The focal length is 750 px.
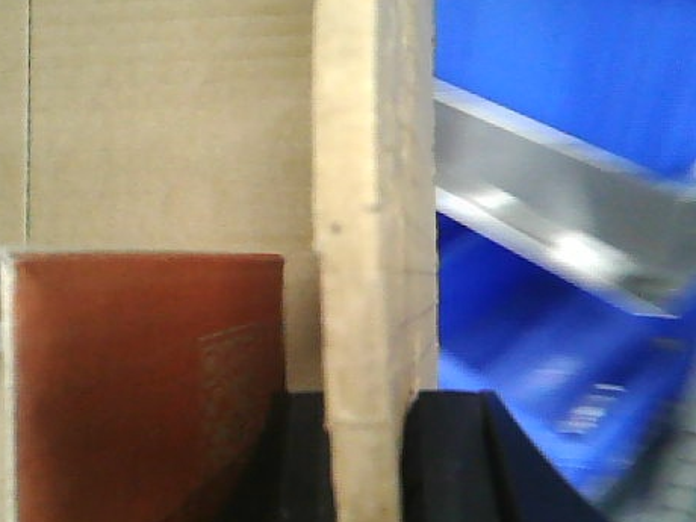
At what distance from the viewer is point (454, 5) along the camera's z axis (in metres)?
0.559

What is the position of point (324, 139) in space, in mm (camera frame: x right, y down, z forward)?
(-2, -12, 76)

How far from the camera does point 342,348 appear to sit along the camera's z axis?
0.075 metres

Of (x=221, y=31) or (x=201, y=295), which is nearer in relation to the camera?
(x=201, y=295)

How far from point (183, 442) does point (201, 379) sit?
0.40 inches

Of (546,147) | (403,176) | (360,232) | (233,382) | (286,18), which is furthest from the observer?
(546,147)

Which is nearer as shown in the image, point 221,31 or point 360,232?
point 360,232

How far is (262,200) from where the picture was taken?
0.926 ft

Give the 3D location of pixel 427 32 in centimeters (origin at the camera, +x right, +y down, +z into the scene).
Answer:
(1.8, -5.1, 16.5)

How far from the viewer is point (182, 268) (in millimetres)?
114

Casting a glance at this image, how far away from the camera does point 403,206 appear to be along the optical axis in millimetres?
94

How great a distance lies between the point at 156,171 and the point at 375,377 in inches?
8.76

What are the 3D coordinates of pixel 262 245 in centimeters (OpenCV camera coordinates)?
(-3.2, -0.6, 28.3)

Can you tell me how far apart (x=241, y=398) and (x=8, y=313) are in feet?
0.176

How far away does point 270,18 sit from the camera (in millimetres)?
274

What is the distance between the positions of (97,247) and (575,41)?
1.169 ft

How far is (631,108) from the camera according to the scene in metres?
0.488

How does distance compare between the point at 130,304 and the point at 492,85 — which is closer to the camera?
the point at 130,304

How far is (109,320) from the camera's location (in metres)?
0.099

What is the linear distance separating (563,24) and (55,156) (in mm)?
354

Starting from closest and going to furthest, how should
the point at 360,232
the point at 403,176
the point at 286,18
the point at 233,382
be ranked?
the point at 360,232 → the point at 403,176 → the point at 233,382 → the point at 286,18

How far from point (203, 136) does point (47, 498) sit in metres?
0.202

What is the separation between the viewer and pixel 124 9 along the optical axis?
280 millimetres
